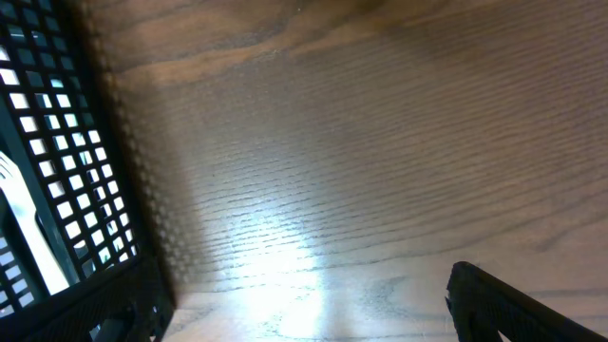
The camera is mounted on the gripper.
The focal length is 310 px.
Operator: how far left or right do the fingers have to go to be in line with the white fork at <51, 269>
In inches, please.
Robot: 8.1 inches to the left
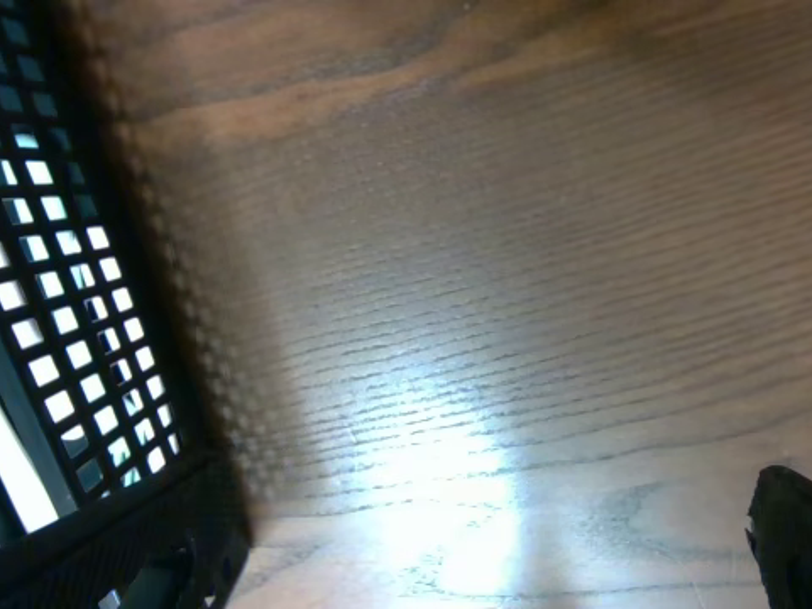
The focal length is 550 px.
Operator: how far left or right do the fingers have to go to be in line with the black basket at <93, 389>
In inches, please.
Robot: 5.3 inches to the left
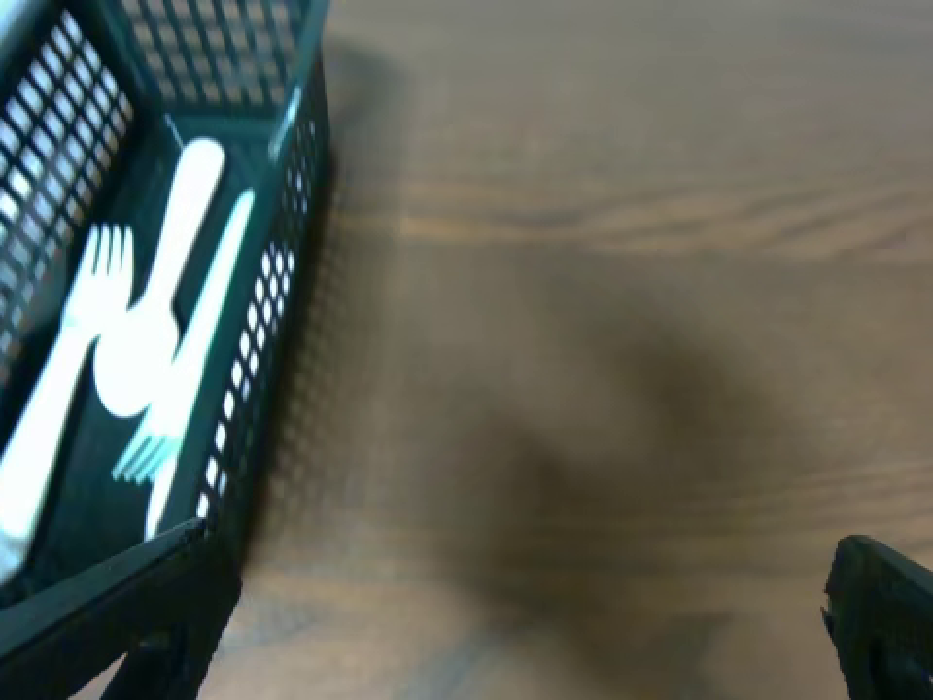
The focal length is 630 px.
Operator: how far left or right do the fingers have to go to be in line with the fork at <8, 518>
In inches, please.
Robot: 7.8 inches to the left
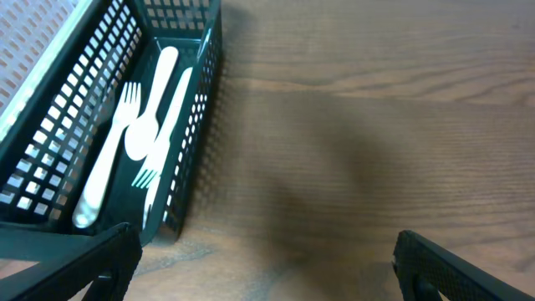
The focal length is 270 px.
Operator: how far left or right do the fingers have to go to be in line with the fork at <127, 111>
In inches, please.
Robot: 6.1 inches to the left
